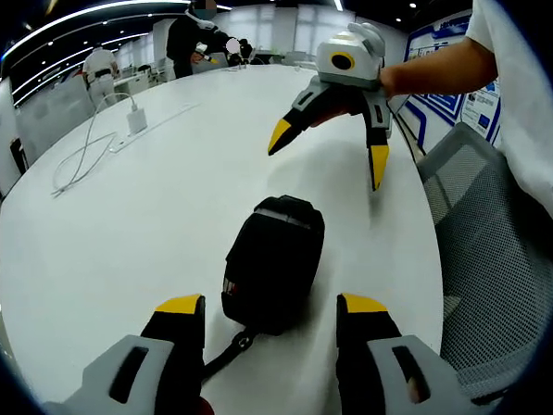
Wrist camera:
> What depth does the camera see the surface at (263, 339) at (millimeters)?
around 125mm
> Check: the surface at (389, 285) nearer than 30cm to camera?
yes
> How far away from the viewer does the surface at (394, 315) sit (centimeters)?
around 13.9cm
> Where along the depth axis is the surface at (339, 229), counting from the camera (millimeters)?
around 208mm
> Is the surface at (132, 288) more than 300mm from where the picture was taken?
no
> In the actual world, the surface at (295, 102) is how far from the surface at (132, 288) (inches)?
around 11.1in
